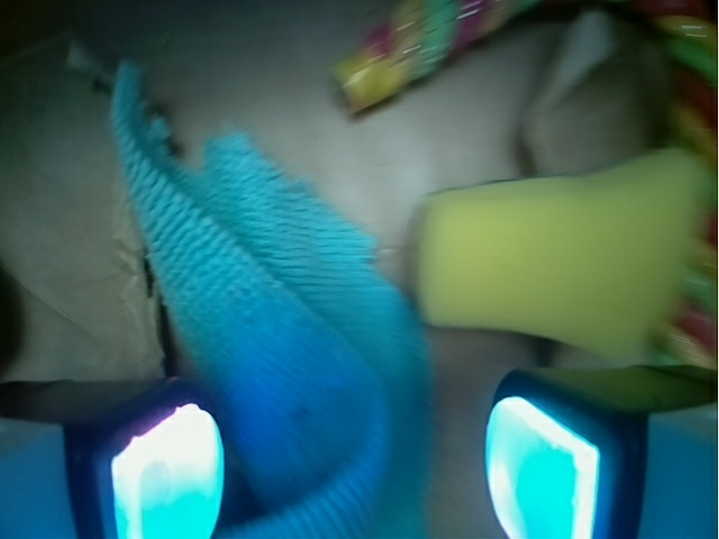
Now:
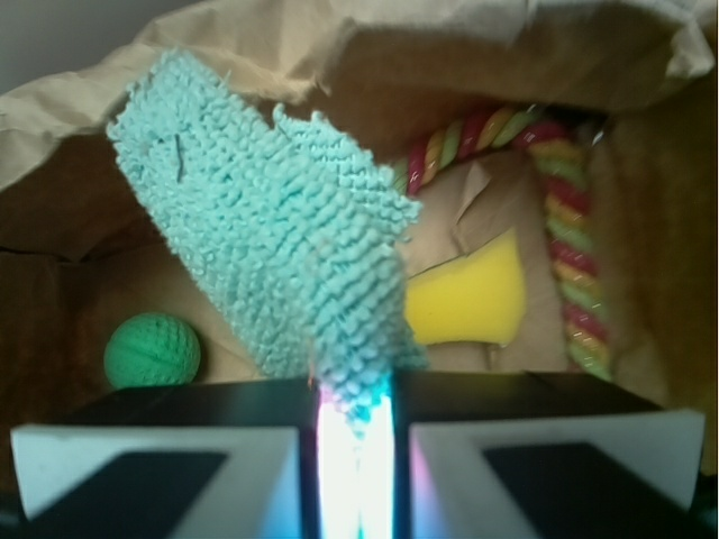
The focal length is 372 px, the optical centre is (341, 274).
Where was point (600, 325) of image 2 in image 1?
[707, 322]
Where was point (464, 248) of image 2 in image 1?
[542, 166]
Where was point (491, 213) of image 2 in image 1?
[589, 115]
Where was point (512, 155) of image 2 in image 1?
[632, 23]
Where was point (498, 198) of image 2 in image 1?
[603, 89]
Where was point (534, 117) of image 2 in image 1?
out of view
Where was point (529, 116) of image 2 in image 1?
out of view
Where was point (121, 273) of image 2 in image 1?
out of view
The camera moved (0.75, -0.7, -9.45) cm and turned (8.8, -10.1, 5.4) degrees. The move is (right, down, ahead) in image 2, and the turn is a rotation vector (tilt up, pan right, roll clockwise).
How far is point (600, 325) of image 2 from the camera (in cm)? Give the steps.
Same point in image 1: (707, 322)
Lens distortion: too large to triangulate
Depth by eye ≈ 17.6 cm
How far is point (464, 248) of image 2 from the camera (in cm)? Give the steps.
Same point in image 1: (542, 166)
Lens distortion: small
With the camera's turn undone = (542, 166) rotated by (-8.8, 10.1, -5.4) degrees = (617, 194)
Disparity in x = 617 − 464 = 153 px
Pixels from centre = 617 − 341 = 276 px
Depth = (focal length × move right − pixels from centre × move ahead) / disparity = (372 × 0.75 − 276 × (-9.45)) / 153 = (279 − (-2608.2)) / 153 = 2887.2 / 153 = 18.9 cm
